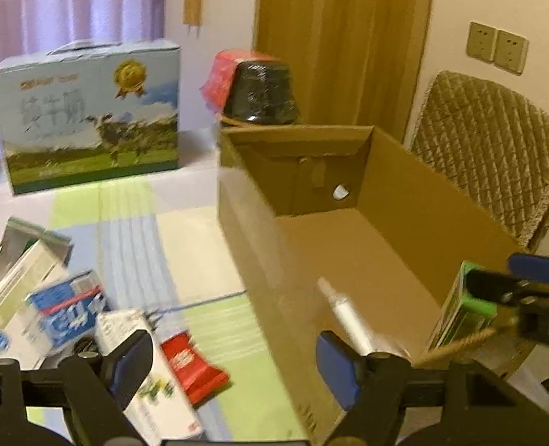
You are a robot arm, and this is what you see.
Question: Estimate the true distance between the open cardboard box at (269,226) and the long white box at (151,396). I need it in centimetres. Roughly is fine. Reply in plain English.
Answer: Looks like 15 centimeters.

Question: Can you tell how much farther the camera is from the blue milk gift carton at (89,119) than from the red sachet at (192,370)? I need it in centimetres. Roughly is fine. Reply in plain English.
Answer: It's 20 centimeters farther away.

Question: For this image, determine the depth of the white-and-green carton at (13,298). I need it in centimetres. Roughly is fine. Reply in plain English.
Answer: Estimated at 27 centimeters.

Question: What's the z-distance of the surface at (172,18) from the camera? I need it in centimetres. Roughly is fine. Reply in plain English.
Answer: Its depth is about 117 centimeters.

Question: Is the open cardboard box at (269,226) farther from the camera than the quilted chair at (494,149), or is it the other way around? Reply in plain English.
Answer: That would be the quilted chair.

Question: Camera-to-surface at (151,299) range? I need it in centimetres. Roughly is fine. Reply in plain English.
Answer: Somewhere near 37 centimeters.

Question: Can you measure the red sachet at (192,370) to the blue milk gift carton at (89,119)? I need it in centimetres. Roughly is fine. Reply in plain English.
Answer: It comes to 39 centimeters.

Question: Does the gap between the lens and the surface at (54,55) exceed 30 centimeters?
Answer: Yes

